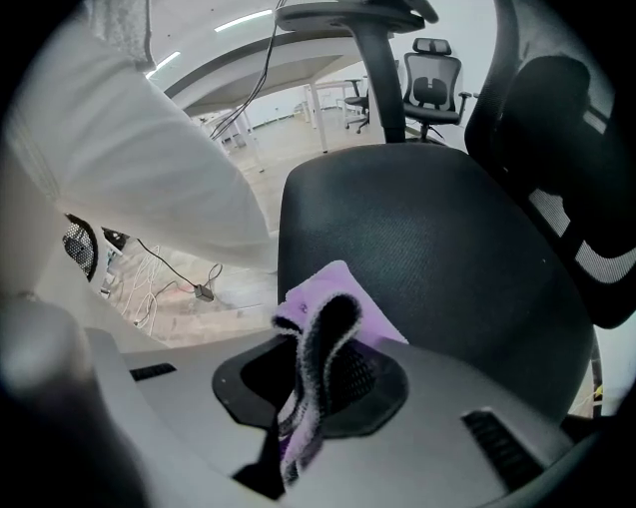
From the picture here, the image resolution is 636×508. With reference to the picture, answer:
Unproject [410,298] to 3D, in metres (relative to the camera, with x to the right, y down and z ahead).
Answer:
(0.080, 0.039, 0.116)

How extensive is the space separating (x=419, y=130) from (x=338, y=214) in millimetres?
2195

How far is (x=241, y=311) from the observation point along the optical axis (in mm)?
609

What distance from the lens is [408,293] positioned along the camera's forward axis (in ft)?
0.388

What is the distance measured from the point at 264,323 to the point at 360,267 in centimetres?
56.6

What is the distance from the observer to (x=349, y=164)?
22.3 centimetres

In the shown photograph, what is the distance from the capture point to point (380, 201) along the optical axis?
17.6 cm

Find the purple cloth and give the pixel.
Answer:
(335, 297)

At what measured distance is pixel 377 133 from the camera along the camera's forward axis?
417 millimetres

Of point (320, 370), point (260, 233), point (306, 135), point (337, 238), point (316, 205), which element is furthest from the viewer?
point (306, 135)

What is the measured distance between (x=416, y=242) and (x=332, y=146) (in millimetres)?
1780

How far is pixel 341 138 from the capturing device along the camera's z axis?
1.598 m

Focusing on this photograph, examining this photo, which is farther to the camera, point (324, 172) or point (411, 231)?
point (324, 172)

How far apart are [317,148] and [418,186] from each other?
174.0 cm

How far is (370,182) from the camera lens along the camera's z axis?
0.196 metres

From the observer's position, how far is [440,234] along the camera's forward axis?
0.461 ft

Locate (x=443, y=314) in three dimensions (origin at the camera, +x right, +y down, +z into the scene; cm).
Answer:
(10.7, 5.2, 10.3)

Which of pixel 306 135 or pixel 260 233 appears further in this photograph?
pixel 306 135

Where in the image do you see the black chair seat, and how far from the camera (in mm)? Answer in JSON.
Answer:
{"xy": [437, 239], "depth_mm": 139}
